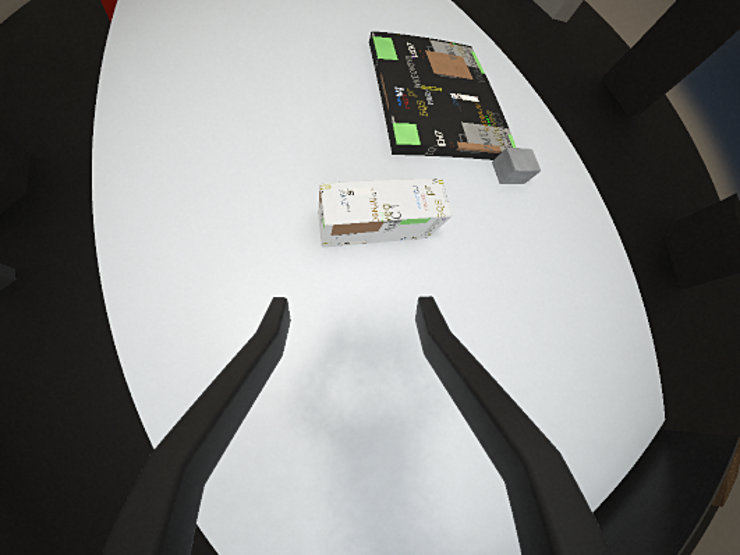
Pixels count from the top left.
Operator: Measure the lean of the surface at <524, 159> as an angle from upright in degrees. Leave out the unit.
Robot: 90
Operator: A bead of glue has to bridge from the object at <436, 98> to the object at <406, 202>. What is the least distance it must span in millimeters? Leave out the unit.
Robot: 58
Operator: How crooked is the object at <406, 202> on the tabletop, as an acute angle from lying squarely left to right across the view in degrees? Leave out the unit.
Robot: 8
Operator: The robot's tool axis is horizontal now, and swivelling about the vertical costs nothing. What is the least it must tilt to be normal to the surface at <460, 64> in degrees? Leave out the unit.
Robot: 90
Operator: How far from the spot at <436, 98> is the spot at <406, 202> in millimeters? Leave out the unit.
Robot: 169
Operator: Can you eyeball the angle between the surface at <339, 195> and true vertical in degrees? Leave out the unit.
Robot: 90
